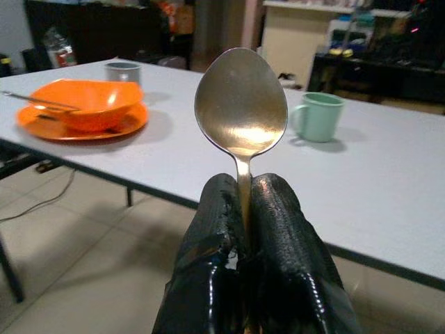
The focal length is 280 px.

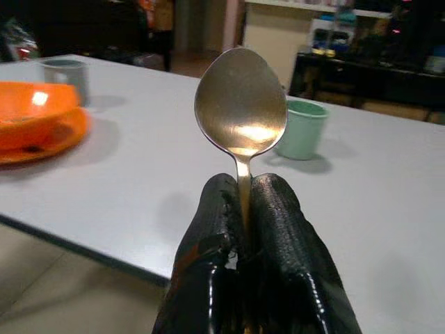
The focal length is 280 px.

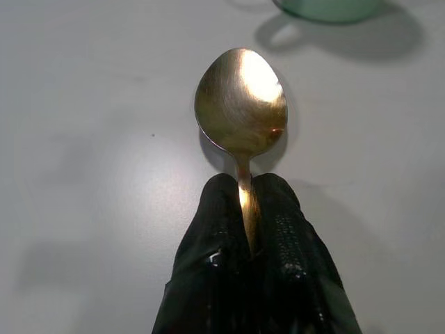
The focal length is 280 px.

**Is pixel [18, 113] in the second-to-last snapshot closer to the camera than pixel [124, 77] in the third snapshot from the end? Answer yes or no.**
yes

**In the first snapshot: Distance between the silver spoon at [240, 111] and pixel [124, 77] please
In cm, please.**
54.8

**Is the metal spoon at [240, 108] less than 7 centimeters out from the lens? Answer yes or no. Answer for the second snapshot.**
no

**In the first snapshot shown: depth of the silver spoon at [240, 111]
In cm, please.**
12.4

